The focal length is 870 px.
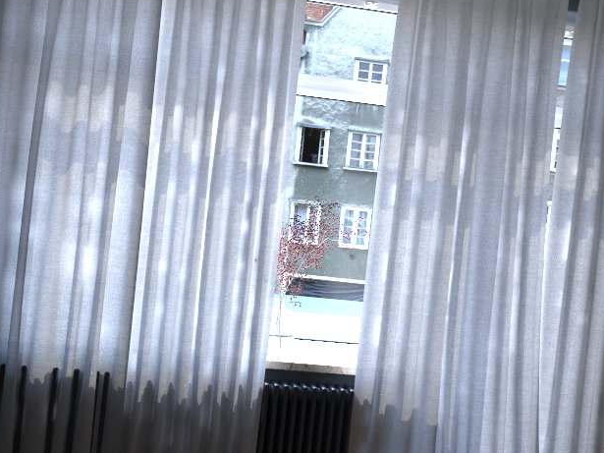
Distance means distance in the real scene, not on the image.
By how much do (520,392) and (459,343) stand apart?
15.1 inches

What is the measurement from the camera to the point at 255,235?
159 inches

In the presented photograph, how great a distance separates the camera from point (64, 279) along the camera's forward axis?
3.91 m

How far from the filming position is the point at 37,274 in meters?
3.87

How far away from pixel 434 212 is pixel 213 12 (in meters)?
1.40

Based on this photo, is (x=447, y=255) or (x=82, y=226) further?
(x=447, y=255)

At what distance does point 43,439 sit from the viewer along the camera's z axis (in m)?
3.90

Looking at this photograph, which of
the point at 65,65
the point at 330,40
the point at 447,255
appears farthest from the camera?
the point at 330,40

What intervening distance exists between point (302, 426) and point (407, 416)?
50 centimetres

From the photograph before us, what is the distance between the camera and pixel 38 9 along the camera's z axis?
12.6ft

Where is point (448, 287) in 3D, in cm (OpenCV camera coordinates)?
(69, 29, 417)

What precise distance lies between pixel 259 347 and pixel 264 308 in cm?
18

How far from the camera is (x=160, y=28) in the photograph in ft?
12.8

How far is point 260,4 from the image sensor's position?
3943mm

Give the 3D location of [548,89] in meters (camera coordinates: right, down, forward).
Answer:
(1.18, -0.66, 4.23)

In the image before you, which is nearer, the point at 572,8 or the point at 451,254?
the point at 451,254

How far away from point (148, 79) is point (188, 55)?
21 cm

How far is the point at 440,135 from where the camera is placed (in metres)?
4.15

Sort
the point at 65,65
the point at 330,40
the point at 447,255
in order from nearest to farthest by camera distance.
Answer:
1. the point at 65,65
2. the point at 447,255
3. the point at 330,40

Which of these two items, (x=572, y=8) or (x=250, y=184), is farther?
(x=572, y=8)

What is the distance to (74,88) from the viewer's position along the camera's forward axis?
12.6 feet

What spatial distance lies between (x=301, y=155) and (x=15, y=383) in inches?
69.5

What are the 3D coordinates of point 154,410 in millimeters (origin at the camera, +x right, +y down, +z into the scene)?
(-668, 832, 3932)
